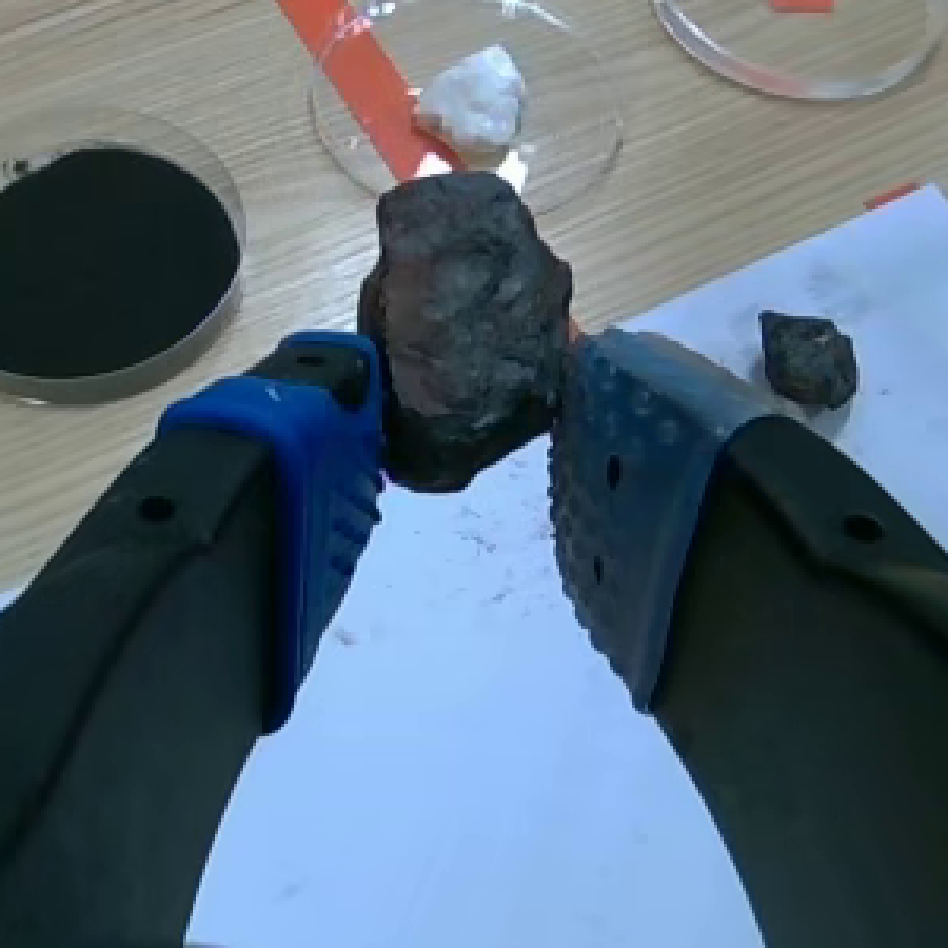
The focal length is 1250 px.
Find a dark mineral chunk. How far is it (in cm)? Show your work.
Pixel: (462, 292)
Opposite edges: (464, 175), (464, 485)
Size in pixels = 485 − 175 = 310 px
True size ≈ 3.7 cm
Distance from the camera = focal length × true size / size in pixels = 1250 × 3.7 / 310 = 14.9 cm
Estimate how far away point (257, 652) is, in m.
0.119
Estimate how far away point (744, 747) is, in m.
0.112
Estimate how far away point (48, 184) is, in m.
0.333
